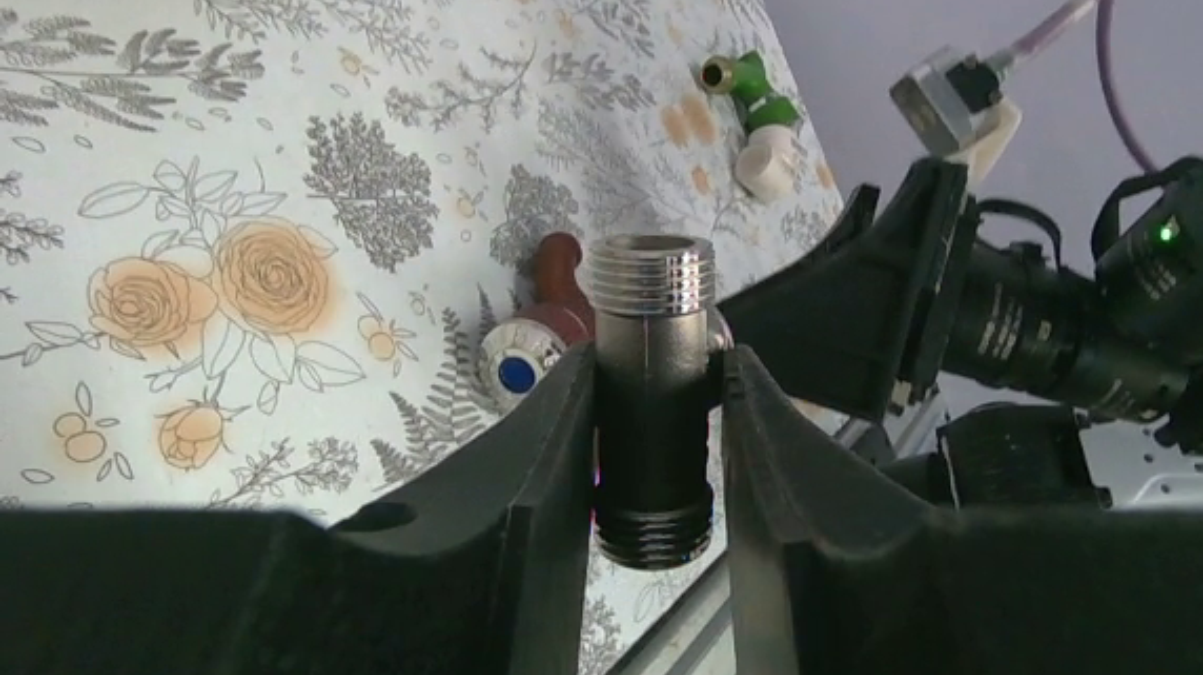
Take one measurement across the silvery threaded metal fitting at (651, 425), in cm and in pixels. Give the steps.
Actual size: about 5.1 cm
Edges: (651, 236), (651, 568)
Apparent size = 568 - 236 = 332 px
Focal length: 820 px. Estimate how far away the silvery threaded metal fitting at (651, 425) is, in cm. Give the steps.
Depth = focal length * actual size / apparent size = 820 * 5.1 / 332 = 12.6 cm
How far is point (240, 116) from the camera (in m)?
0.272
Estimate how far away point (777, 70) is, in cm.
76.2
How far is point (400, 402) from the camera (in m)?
0.286
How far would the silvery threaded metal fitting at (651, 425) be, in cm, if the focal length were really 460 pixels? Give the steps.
Depth = focal length * actual size / apparent size = 460 * 5.1 / 332 = 7.1 cm
